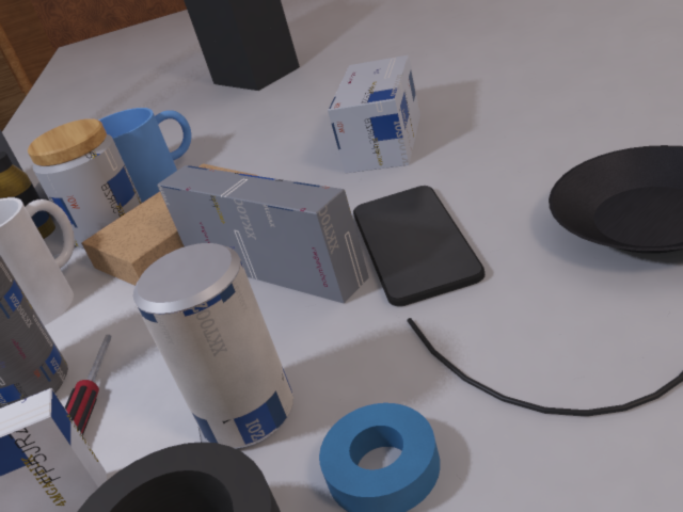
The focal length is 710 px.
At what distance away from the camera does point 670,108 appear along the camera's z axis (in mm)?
689

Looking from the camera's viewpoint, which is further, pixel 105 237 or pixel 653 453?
pixel 105 237

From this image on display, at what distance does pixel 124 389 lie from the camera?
1.758 ft

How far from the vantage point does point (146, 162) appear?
785 mm

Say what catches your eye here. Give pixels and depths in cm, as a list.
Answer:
- mug (35, 256): 62.1 cm
- jar (83, 175): 68.8 cm
- can (216, 342): 40.8 cm
- phone (416, 246): 58.5 cm

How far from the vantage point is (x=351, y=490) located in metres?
0.387

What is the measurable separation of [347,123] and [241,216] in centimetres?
19.0

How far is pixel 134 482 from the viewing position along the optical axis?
390 millimetres

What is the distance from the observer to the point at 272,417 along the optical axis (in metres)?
0.453

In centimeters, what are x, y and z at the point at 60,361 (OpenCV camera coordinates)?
(-22.0, 8.2, 55.5)

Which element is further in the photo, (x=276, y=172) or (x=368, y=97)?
(x=276, y=172)

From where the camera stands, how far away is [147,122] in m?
0.779

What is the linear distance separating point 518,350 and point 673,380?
0.315 feet

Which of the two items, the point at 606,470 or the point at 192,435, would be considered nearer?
the point at 606,470

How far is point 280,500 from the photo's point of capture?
1.368 ft

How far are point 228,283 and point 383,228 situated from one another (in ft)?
0.798

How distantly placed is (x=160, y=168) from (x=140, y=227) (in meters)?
0.139

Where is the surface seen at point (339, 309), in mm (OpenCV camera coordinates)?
(-1, 42, 554)
